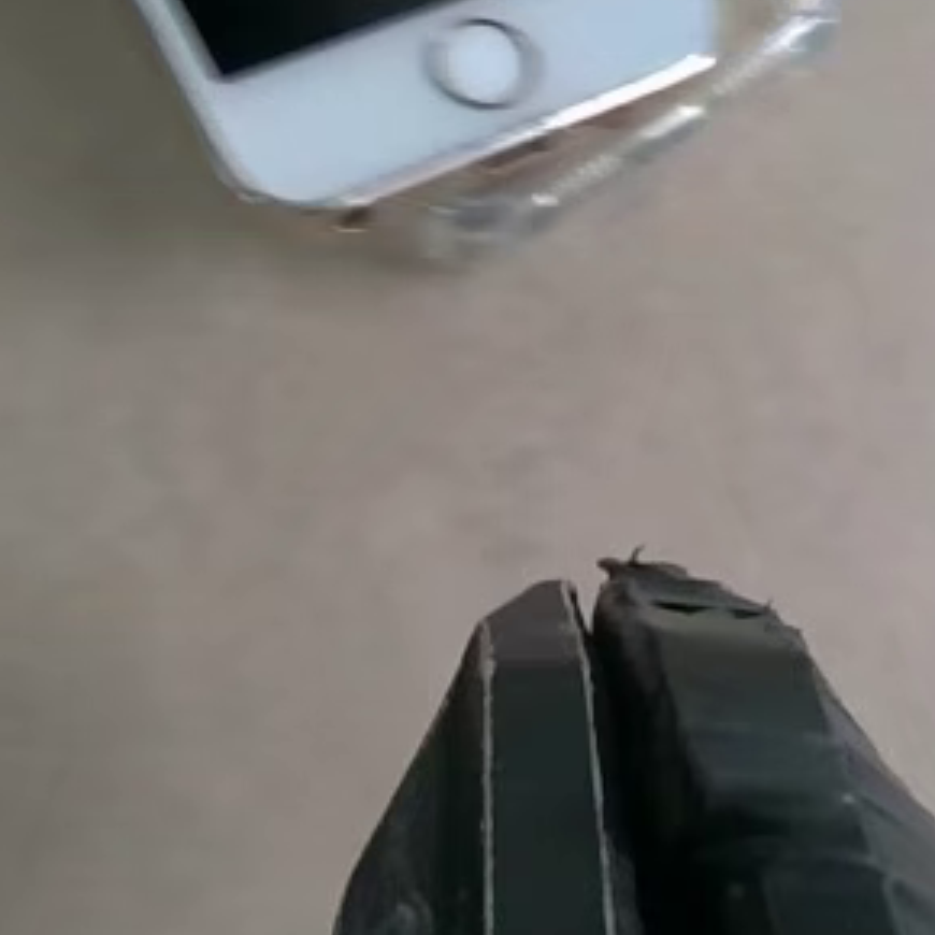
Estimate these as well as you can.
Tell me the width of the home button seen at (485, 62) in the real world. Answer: A gripper closing on the home button seen at (485, 62) needs an opening of about 1.1 centimeters.
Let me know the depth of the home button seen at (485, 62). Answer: The home button seen at (485, 62) appears at a camera distance of 12.9 centimeters.
